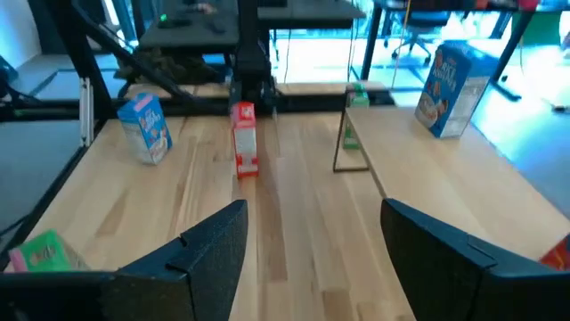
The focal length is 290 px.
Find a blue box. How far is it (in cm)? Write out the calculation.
Pixel: (141, 116)
Endpoints: (135, 98), (156, 163)
Apparent size = √((156 − 135)² + (163 − 98)²) = 68 px
Physical size ≈ 13.4 cm
Depth = focal length × physical size / apparent size = 290 × 13.4 / 68 = 57.1 cm
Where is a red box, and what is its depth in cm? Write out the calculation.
Pixel: (242, 108)
Endpoints: (242, 101), (247, 175)
Apparent size = √((247 − 242)² + (175 − 101)²) = 74 px
Physical size ≈ 14.2 cm
Depth = focal length × physical size / apparent size = 290 × 14.2 / 74 = 55.6 cm
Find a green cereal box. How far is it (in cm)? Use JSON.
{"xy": [44, 254], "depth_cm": 29.9}
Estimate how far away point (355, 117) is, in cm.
48.1
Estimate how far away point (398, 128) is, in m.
0.456
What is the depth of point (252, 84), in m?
0.703
